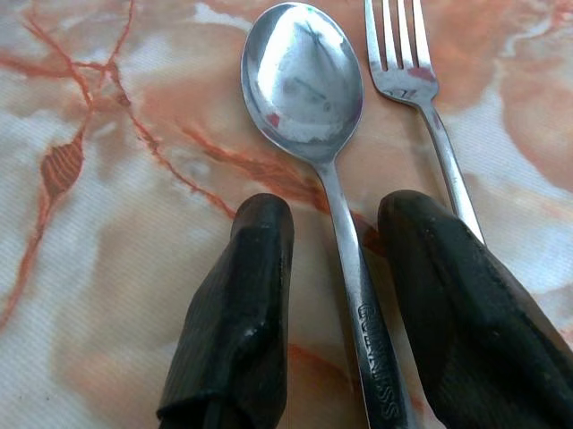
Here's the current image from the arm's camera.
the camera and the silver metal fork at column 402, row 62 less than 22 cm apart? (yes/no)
Yes.

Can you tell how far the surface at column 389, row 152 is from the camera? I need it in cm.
12.2 cm.

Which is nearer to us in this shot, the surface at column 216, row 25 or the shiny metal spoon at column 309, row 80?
Closer: the shiny metal spoon at column 309, row 80

